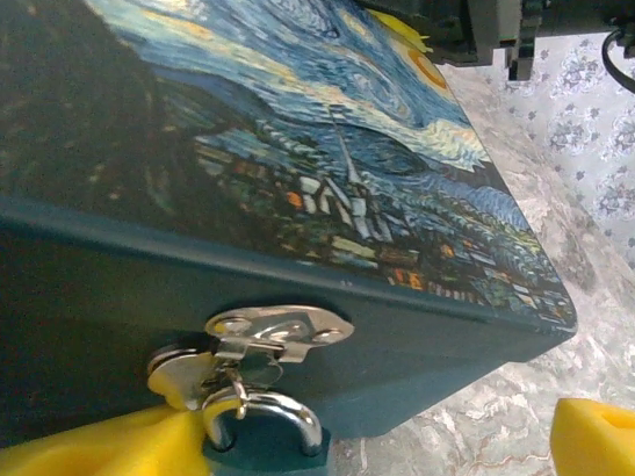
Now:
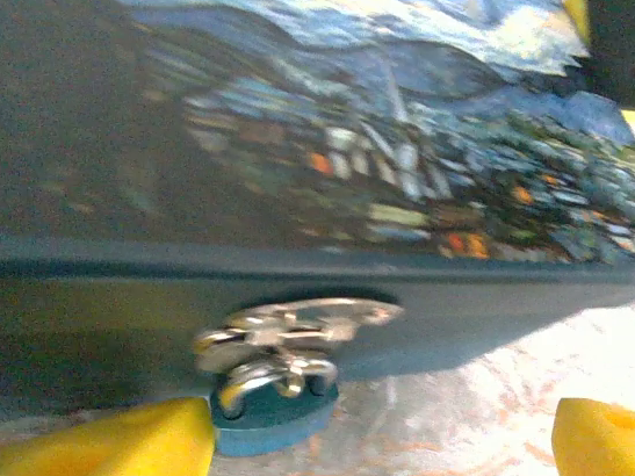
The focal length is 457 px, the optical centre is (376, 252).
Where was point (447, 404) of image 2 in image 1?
[408, 464]
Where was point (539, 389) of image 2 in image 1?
[477, 445]
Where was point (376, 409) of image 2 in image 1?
[353, 474]
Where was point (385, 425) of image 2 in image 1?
out of view
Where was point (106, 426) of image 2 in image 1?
on the gripper
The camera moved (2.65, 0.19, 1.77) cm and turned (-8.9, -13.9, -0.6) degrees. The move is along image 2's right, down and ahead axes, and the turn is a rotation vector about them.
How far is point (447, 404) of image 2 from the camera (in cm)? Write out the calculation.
Same point in image 1: (408, 464)
Lens distortion: small
With the camera's turn undone = (408, 464) rotated by (8.9, 13.9, 0.6) degrees = (517, 391)
Parallax in x = 517 - 447 = 70 px
Pixels from centre = 517 - 376 = 141 px
Depth = (focal length * move right - pixels from centre * move ahead) / parallax = (457 * 2.65 - 141 * 1.77) / 70 = (1211.05 - 249.57) / 70 = 961.48 / 70 = 13.7 cm
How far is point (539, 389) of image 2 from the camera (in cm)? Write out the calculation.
Same point in image 1: (477, 445)
Lens distortion: small
With the camera's turn undone = (477, 445) rotated by (8.9, 13.9, 0.6) degrees = (592, 380)
Parallax in x = 592 - 539 = 53 px
Pixels from centre = 592 - 376 = 216 px
Depth = (focal length * move right - pixels from centre * move ahead) / parallax = (457 * 2.65 - 216 * 1.77) / 53 = (1211.05 - 382.32) / 53 = 828.73 / 53 = 15.6 cm
